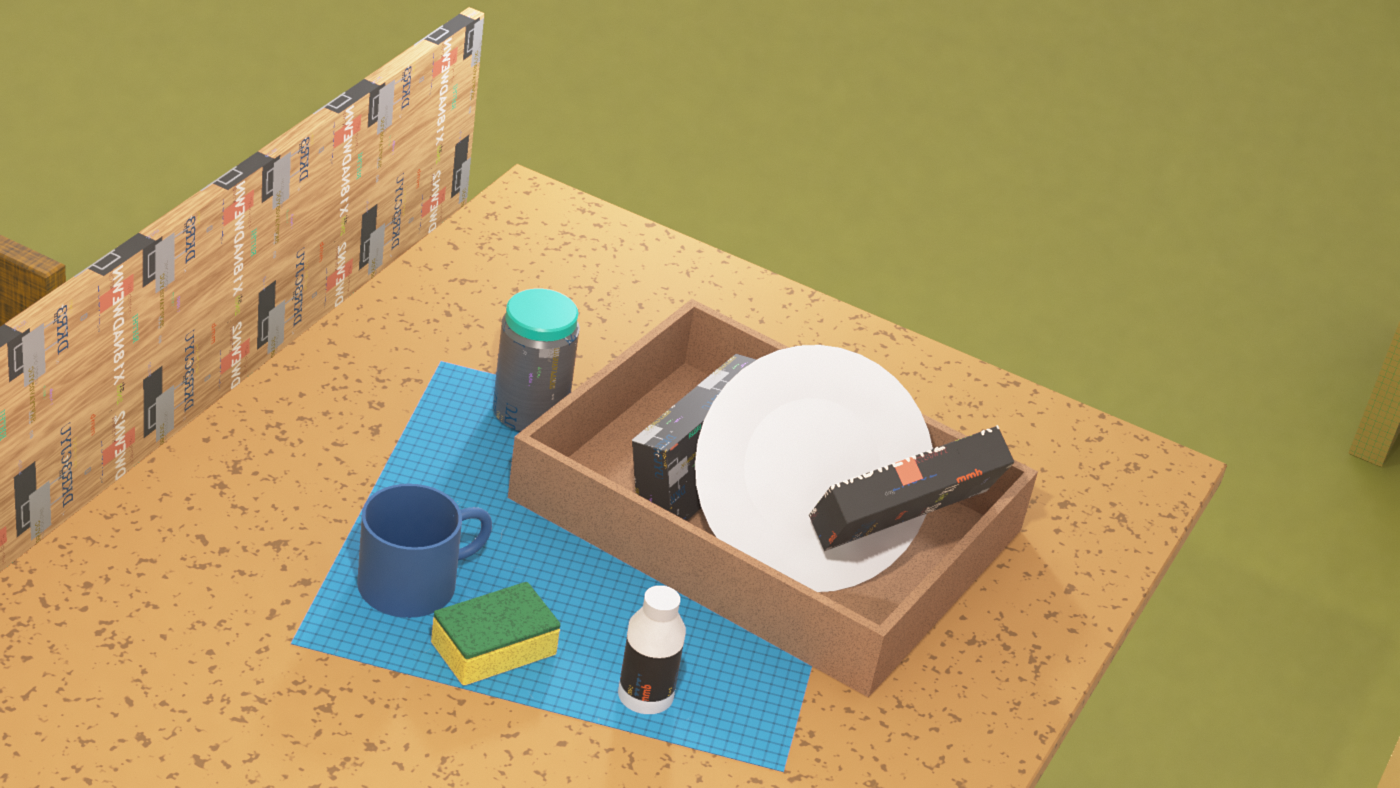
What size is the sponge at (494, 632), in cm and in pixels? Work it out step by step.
Actual span ≈ 10.4 cm
Opposite edges: (438, 651), (552, 613)
Span in pixels = √((552 − 438)² + (651 − 613)²) = 120 px
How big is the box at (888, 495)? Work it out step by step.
Actual span ≈ 19.1 cm
Opposite edges: (812, 524), (1009, 451)
Span in pixels = √((1009 − 812)² + (524 − 451)²) = 210 px
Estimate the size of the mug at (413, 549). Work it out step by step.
Actual span ≈ 11.9 cm
Opposite edges: (385, 613), (439, 491)
Span in pixels = √((439 − 385)² + (613 − 491)²) = 133 px
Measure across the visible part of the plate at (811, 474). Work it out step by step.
Actual span ≈ 21.4 cm
Opposite edges: (764, 562), (872, 361)
Span in pixels = √((872 − 764)² + (562 − 361)²) = 228 px
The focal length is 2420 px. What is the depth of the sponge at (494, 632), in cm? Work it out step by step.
Distance from the camera = focal length × actual span / span in pixels = 2420 × 10.4 / 120 = 209.7 cm
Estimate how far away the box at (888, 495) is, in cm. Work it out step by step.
Distance from the camera = focal length × actual span / span in pixels = 2420 × 19.1 / 210 = 220.1 cm
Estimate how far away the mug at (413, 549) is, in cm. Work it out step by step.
Distance from the camera = focal length × actual span / span in pixels = 2420 × 11.9 / 133 = 216.5 cm
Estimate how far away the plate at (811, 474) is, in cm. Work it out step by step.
Distance from the camera = focal length × actual span / span in pixels = 2420 × 21.4 / 228 = 227.1 cm
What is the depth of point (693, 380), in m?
2.46
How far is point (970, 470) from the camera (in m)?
2.17
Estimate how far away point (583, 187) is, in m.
4.36
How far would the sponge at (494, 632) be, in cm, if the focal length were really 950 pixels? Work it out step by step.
Distance from the camera = focal length × actual span / span in pixels = 950 × 10.4 / 120 = 82.3 cm
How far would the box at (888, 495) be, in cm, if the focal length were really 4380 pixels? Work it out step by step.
Distance from the camera = focal length × actual span / span in pixels = 4380 × 19.1 / 210 = 398.4 cm
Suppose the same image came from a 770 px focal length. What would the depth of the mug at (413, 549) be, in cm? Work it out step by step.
Distance from the camera = focal length × actual span / span in pixels = 770 × 11.9 / 133 = 68.9 cm
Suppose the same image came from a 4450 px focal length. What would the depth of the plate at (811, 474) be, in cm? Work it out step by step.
Distance from the camera = focal length × actual span / span in pixels = 4450 × 21.4 / 228 = 417.7 cm
